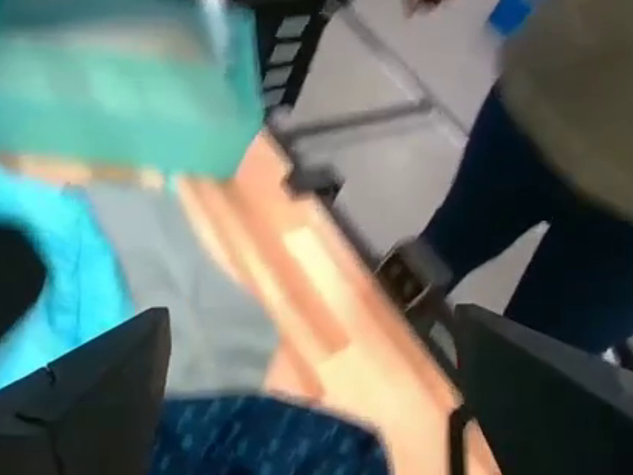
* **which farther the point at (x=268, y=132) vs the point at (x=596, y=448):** the point at (x=268, y=132)
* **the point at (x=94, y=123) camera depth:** 381mm
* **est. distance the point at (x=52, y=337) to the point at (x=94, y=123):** 189mm
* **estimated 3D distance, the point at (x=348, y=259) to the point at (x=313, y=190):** 79mm
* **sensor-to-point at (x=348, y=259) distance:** 439mm
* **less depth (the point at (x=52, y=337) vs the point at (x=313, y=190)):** the point at (x=52, y=337)
